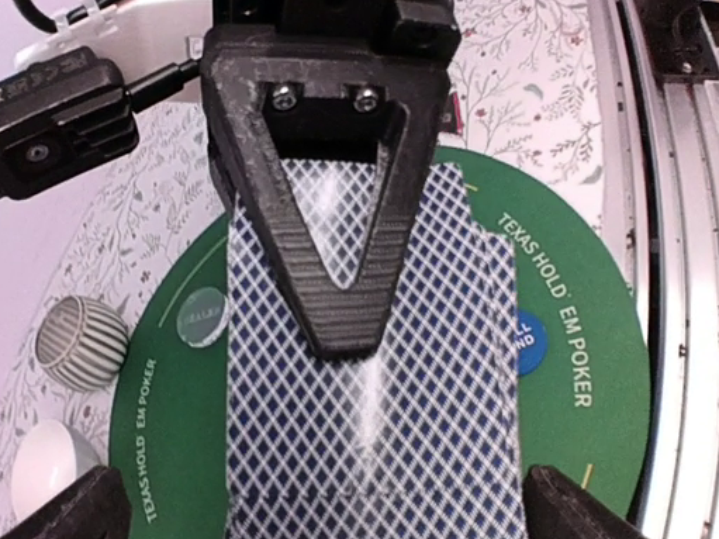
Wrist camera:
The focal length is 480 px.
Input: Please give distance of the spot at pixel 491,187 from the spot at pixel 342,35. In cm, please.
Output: approx. 29.1 cm
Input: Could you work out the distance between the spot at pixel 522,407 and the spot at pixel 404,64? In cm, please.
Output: approx. 24.7 cm
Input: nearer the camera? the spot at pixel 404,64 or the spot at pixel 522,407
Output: the spot at pixel 404,64
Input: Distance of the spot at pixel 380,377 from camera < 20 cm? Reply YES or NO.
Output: YES
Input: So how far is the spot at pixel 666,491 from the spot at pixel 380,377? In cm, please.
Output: approx. 25.3 cm
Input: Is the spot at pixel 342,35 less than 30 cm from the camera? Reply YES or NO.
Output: YES
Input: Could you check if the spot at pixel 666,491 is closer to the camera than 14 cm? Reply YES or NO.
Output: NO
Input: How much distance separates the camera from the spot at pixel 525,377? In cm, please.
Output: approx. 30.5 cm
